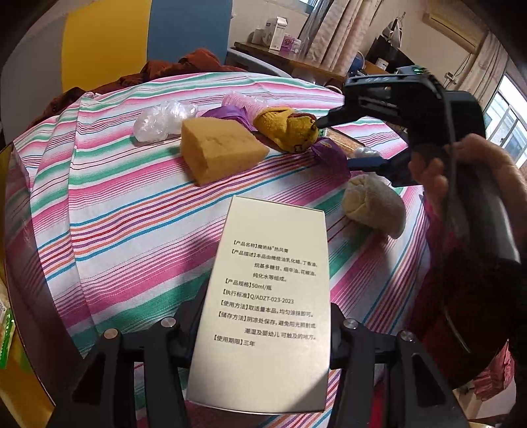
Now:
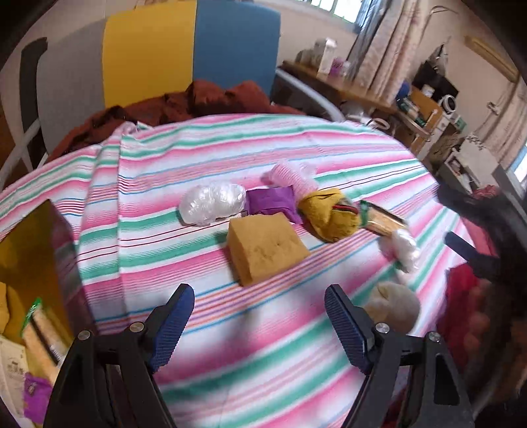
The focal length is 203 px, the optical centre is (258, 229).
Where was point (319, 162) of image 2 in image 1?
[271, 102]
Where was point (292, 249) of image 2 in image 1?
[248, 143]
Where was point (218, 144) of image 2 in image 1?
[172, 93]
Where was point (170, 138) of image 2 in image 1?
[126, 94]
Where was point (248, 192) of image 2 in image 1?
[201, 113]
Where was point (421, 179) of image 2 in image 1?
[378, 126]
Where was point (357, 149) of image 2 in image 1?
[309, 97]
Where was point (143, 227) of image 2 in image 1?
[97, 153]
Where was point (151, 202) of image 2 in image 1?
[107, 135]
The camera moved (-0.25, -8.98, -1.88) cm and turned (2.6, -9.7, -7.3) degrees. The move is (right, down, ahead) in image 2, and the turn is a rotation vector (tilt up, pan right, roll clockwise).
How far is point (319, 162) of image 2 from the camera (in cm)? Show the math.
Match in image 1: (271, 102)
Lens distortion: too large to triangulate
Depth by eye ≈ 33.3 cm
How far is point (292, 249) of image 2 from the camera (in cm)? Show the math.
Match in image 1: (248, 143)
Lens distortion: too large to triangulate
Depth by eye ≈ 19.6 cm
